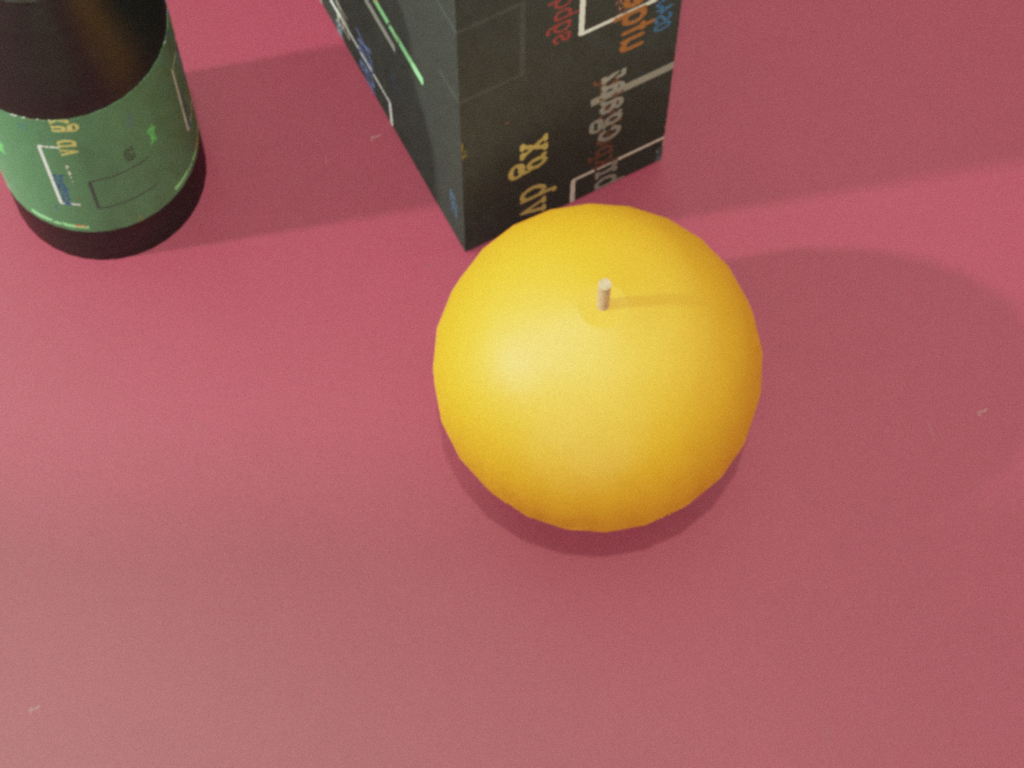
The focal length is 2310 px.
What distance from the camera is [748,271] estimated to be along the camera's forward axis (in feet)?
1.752

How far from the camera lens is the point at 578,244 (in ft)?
1.536

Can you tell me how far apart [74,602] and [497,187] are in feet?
0.426

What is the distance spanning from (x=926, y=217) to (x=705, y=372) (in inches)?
4.04

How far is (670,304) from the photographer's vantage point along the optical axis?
1.518ft

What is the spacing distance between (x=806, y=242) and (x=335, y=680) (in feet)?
0.489

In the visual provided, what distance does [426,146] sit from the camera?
0.521m

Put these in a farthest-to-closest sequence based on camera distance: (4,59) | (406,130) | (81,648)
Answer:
(406,130) → (81,648) → (4,59)

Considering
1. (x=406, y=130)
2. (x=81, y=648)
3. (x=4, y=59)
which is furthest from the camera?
(x=406, y=130)

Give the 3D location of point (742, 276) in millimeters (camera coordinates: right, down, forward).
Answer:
(53, -25, 534)

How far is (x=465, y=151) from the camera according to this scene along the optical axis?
0.490m

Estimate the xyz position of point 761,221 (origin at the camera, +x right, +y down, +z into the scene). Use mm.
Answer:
(58, -38, 539)

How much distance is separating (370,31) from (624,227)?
0.087 m

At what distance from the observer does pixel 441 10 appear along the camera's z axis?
448 mm

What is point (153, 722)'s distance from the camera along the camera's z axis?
49.4cm

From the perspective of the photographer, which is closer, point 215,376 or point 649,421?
point 649,421

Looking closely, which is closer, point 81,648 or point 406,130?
point 81,648

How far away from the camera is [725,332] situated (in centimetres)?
46.8

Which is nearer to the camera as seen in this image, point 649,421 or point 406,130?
point 649,421

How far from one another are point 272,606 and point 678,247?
11.9 centimetres

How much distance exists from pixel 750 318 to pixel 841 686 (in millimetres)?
83

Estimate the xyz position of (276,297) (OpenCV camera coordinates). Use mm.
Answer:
(-54, -20, 531)

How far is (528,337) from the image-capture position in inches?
18.14
